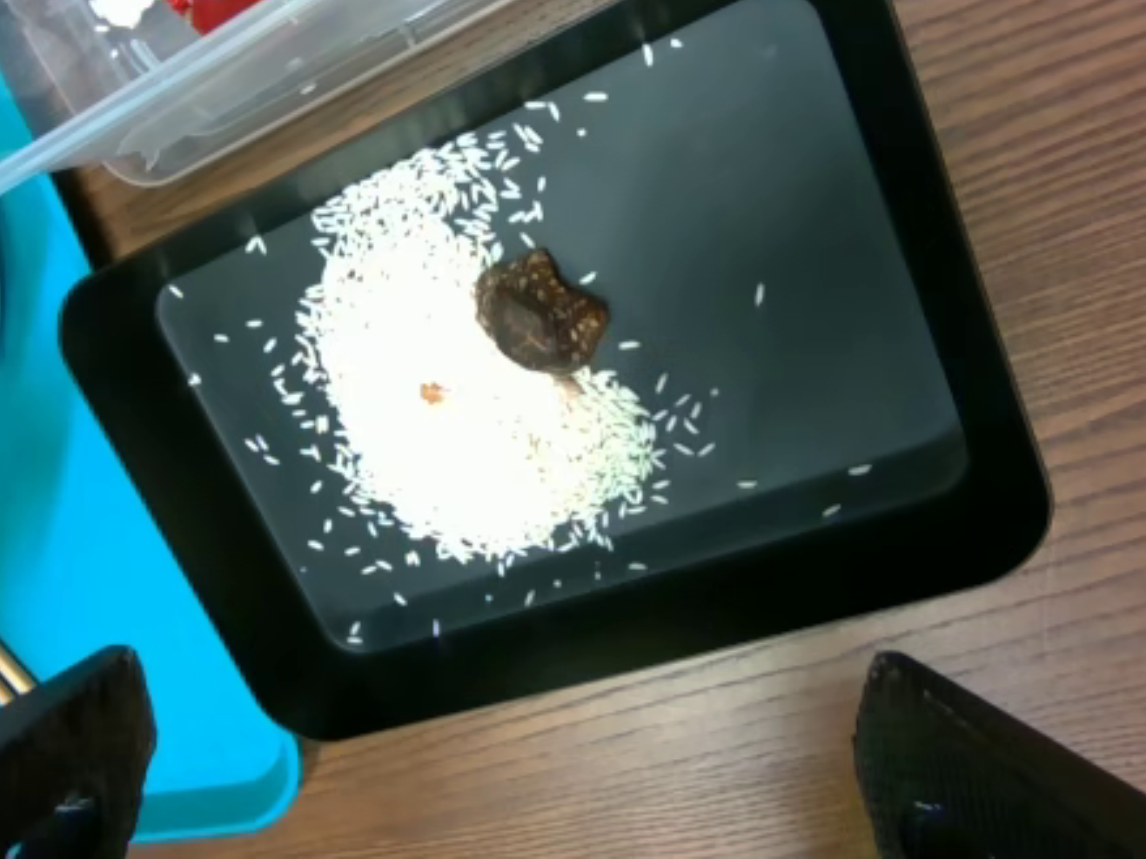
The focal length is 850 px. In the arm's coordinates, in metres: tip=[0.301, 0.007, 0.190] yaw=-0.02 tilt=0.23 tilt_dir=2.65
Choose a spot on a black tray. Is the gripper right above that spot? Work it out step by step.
Black tray: pixel (747, 176)
Where the gripper would land: (626, 307)
Gap right in the picture ≈ 0.034 m
Gap up in the picture ≈ 0.043 m
Picture right, in the arm's axes = (cos(yaw), sin(yaw)) = (cos(-0.02), sin(-0.02)) = (1.000, -0.020)
Picture up, in the arm's axes = (-sin(yaw), cos(yaw)) = (0.020, 1.000)
Move = gap right * picture right + gap up * picture up = 0.034 * (1.000, -0.020) + 0.043 * (0.020, 1.000) = (0.035, 0.042) m
Target = tip + move = (0.301, 0.007) + (0.035, 0.042) = (0.336, 0.049) m
Distance to move = sqrt(0.035^2 + 0.042^2) = 0.055 m
Lined up (within 0.02 m)? 0.055 >= 0.02, so no
